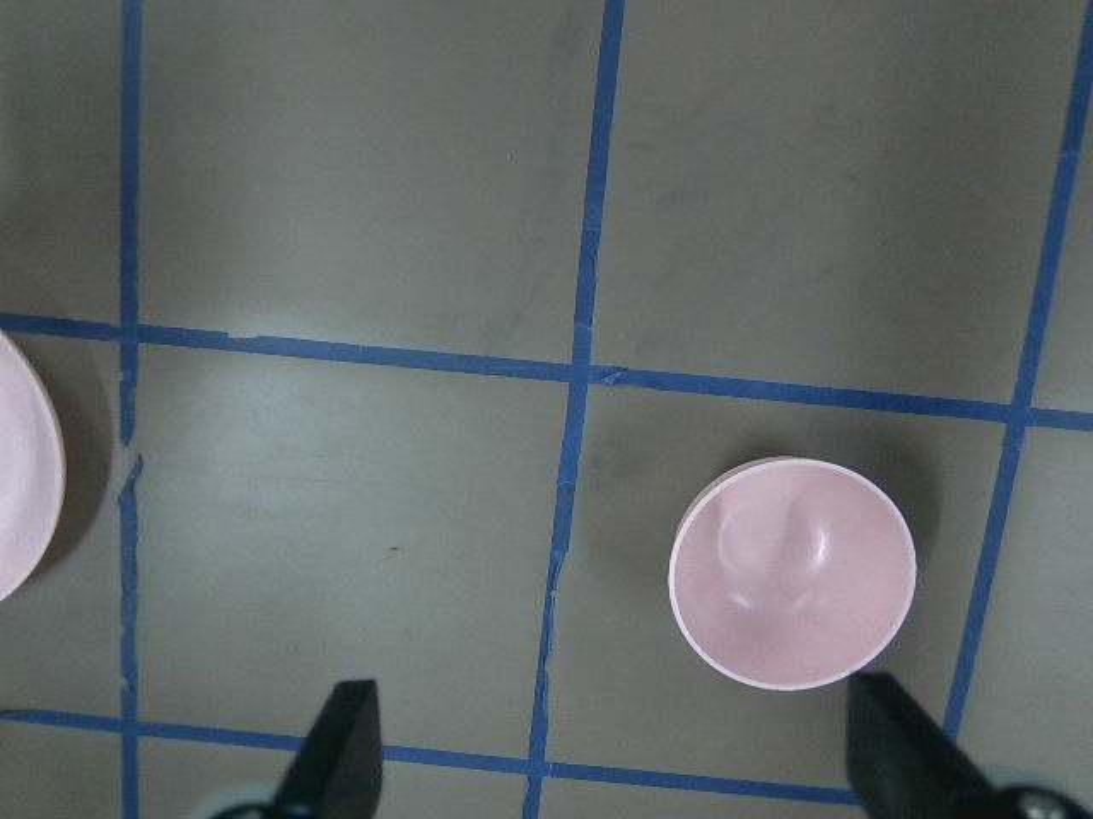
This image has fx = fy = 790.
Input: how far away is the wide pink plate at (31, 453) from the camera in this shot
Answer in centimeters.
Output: Maybe 43.6cm.
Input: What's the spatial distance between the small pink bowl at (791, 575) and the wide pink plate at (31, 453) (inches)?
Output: Best guess: 16.8in.
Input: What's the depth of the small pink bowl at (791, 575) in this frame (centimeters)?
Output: It's about 44.3cm away.
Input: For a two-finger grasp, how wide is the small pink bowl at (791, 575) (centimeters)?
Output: Around 11.9cm across.
